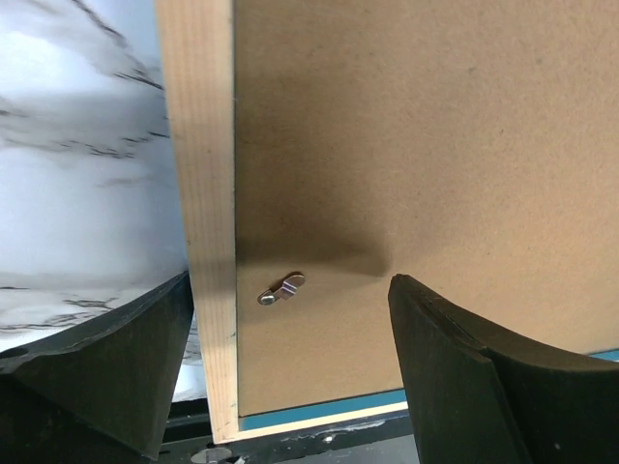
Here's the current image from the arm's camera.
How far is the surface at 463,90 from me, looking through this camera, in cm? It's about 10.9 cm away.
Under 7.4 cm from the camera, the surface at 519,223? No
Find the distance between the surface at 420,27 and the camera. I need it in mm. I'd estimate 94 mm.
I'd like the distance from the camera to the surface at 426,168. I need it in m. The surface at 426,168 sits about 0.126 m away.
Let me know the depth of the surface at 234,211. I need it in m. Depth: 0.118 m.
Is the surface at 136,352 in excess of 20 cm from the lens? No
